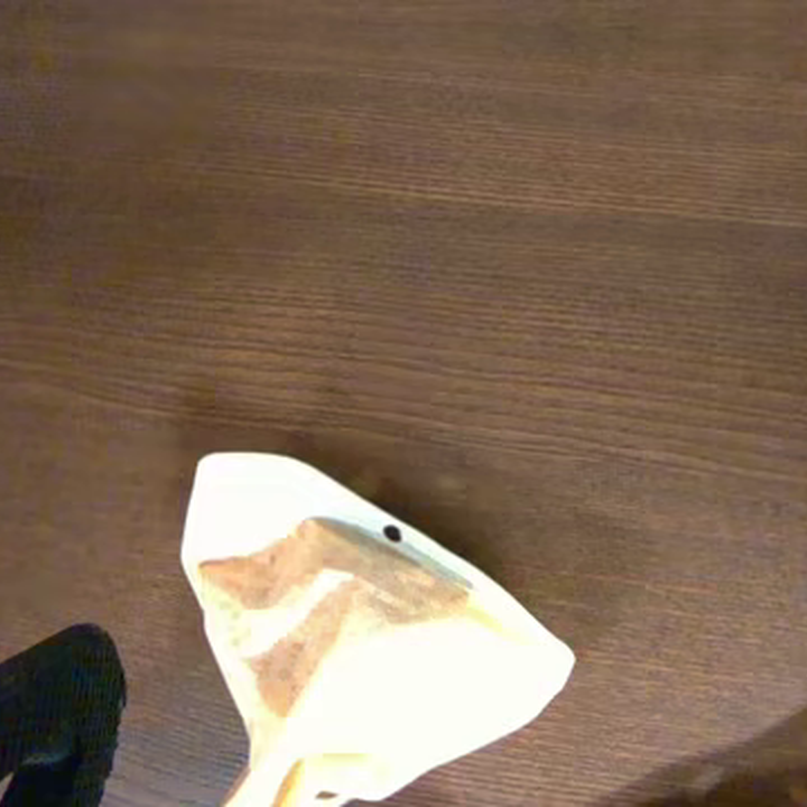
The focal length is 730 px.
fingertips to the beige packet along approach axis = 0.105 m
the beige packet left/right from fingers = 0.036 m to the left
